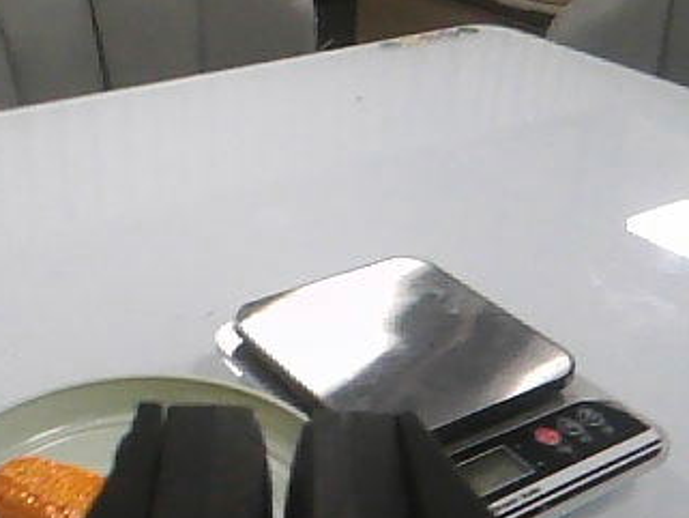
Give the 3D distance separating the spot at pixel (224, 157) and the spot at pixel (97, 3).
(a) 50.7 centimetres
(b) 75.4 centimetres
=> a
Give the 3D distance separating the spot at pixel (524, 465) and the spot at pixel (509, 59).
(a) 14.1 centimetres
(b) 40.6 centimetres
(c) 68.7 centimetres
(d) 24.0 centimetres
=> c
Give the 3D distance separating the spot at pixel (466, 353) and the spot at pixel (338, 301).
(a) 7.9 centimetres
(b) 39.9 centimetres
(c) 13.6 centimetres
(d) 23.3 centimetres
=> a
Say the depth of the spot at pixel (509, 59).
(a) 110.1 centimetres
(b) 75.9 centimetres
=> a
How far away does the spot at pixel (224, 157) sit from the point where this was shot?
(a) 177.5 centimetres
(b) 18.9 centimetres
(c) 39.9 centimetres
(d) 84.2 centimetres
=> d
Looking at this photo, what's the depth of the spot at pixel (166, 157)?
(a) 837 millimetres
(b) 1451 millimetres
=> a
